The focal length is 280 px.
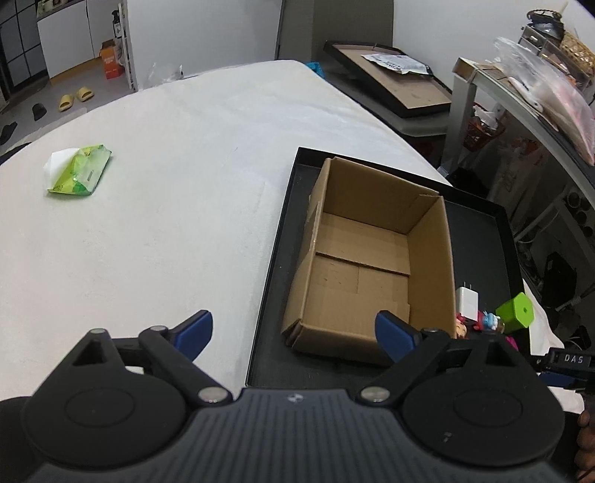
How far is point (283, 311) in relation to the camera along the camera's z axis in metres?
0.298

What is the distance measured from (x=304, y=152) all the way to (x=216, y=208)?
0.159 m

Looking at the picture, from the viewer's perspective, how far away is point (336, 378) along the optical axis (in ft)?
0.883

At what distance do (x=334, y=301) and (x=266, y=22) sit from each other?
169.6 cm

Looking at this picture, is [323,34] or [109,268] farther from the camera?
[323,34]

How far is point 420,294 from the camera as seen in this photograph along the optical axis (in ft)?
0.975

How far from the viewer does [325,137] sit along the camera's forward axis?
1.585 ft

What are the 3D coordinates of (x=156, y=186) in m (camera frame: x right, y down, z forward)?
(-0.208, -0.092, 0.372)

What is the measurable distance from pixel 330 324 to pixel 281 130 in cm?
35.6

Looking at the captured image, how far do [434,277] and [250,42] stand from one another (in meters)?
1.682

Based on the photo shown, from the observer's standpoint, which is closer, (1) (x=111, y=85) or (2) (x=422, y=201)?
(2) (x=422, y=201)

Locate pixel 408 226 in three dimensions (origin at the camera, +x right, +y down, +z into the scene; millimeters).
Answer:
(155, -29, 354)

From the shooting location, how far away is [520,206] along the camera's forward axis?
587 millimetres

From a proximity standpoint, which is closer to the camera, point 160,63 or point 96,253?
point 96,253

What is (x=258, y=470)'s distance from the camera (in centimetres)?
3.7

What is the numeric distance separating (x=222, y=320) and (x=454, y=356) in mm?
250

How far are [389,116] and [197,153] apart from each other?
475mm

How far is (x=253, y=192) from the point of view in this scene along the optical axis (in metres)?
0.388

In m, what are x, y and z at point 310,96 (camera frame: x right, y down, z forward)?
(0.036, -0.345, 0.563)

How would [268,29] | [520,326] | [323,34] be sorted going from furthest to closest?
1. [268,29]
2. [323,34]
3. [520,326]

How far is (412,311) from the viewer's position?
302 mm

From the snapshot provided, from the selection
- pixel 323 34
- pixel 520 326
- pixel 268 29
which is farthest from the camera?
pixel 268 29

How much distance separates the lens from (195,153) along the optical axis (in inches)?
16.54
